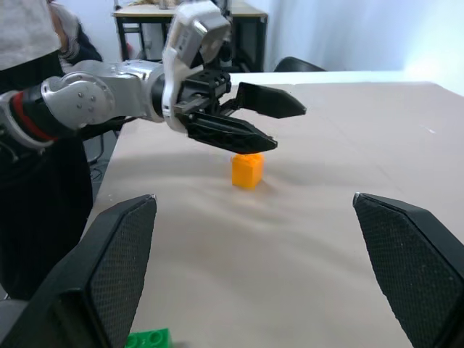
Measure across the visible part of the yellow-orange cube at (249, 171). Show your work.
Physical span ~ 3.9 cm
Opposite edges: (231, 172), (262, 171)
Span in the image = sqrt((262 - 231)**2 + (172 - 171)**2) = 31 px
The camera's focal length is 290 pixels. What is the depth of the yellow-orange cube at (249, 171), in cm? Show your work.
Distance from the camera = focal length * physical span / span in the image = 290 * 3.9 / 31 = 36.5 cm
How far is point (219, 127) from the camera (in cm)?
24.8
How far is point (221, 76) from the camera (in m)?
0.29
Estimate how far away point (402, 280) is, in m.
0.07
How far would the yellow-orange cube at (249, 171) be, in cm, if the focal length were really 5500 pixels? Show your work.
Distance from the camera = focal length * physical span / span in the image = 5500 * 3.9 / 31 = 691.9 cm
